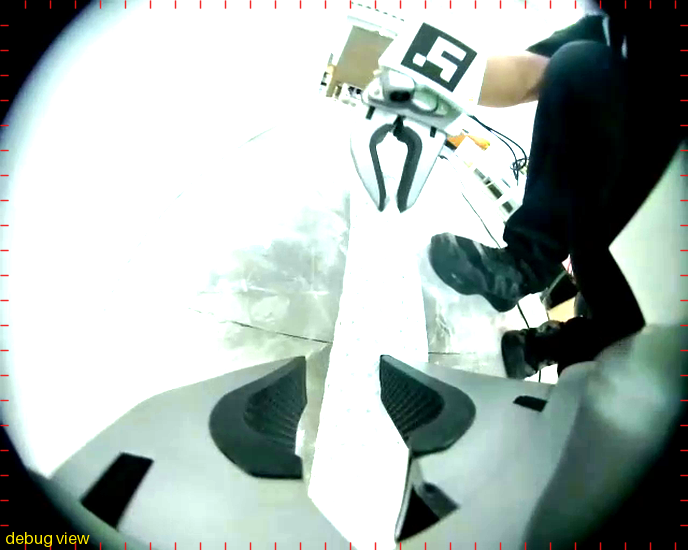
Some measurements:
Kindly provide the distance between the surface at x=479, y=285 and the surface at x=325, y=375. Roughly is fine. 286 millimeters
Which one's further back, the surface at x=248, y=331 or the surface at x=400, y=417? the surface at x=248, y=331
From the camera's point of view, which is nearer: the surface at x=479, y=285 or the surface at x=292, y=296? the surface at x=292, y=296
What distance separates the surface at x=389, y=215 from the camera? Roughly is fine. 173 millimeters
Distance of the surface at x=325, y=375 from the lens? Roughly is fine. 138 millimeters
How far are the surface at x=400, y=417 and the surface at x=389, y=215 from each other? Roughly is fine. 180 millimeters
